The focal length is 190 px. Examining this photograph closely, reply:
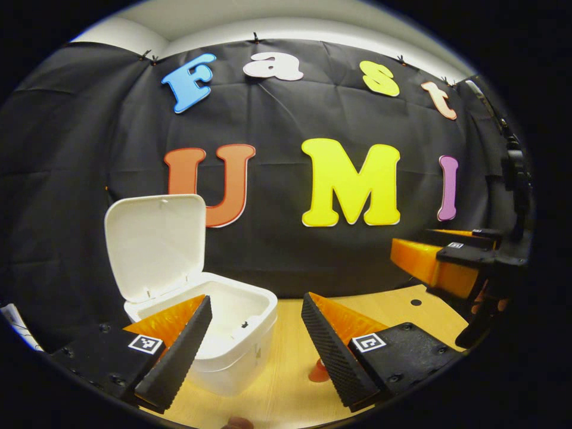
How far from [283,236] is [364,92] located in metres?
0.780

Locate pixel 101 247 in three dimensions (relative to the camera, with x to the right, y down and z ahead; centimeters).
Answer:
(-67.9, 14.0, 45.0)

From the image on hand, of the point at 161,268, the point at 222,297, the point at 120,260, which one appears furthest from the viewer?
the point at 222,297

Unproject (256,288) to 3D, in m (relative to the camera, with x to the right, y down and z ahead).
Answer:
(-0.049, 0.149, 0.314)

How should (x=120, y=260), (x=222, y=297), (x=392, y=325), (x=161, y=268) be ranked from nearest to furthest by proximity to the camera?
1. (x=120, y=260)
2. (x=161, y=268)
3. (x=222, y=297)
4. (x=392, y=325)

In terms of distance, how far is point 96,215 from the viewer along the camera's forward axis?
43.8 cm

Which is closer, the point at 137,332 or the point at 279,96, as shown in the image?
the point at 137,332

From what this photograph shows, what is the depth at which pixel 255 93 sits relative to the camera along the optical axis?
22.23 inches

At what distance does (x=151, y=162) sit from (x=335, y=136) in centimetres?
66.2

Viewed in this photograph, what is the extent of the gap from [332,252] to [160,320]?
1.982 ft

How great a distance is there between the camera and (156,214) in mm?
230

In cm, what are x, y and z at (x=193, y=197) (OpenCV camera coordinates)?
(-15.6, -3.4, 29.5)

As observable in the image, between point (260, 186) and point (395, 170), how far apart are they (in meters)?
0.508

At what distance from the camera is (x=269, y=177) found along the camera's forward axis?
1.949ft

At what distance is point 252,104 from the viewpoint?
56.7cm

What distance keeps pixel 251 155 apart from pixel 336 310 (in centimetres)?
56.7

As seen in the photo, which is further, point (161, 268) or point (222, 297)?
point (222, 297)

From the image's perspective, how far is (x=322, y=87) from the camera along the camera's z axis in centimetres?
60.0

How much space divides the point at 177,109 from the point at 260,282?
80.5 cm

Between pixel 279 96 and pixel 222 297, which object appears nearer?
pixel 222 297

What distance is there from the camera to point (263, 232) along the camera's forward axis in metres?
0.608

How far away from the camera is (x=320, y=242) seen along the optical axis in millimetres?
624

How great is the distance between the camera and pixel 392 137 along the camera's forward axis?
24.47 inches
